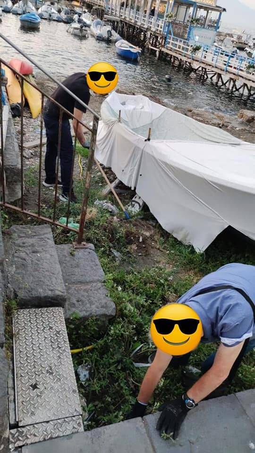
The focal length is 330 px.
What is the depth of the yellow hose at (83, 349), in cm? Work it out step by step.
Edge pixels: (70, 352), (93, 347)
Real span: about 20.4 cm
Span in pixels = sqrt((93 - 70)^2 + (352 - 347)^2) = 24 px
Depth = focal length * real span / span in pixels = 330 * 20.4 / 24 = 280.5 cm
